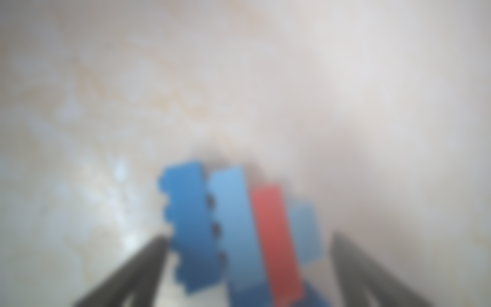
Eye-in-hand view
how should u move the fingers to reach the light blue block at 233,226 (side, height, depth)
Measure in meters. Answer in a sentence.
Head 0.008 m left, 0.009 m up and 0.007 m forward.
